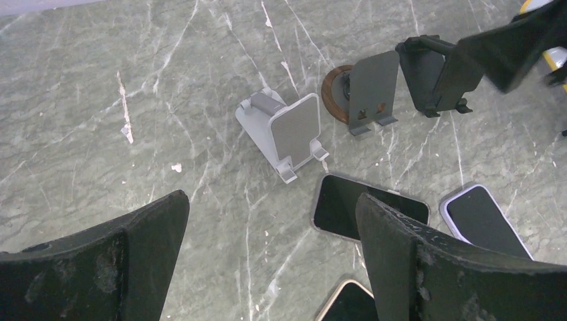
Q: Using the purple-edged phone located at <477, 222> as the anchor, say whether the black phone located at <333, 219> is right or left of it in the image.
A: left
Q: As seen in the frame, on which horizontal side of the brown disc are the fingertips?
A: left
Q: If you use the purple-edged phone located at <477, 222> as a reference, is the pale grey stand located at <282, 126> on the left or the right in the photo?
A: left
Q: Down or up in the picture: which way must the purple-edged phone located at <477, 222> go to end up at the pale grey stand located at <282, 126>?
A: up
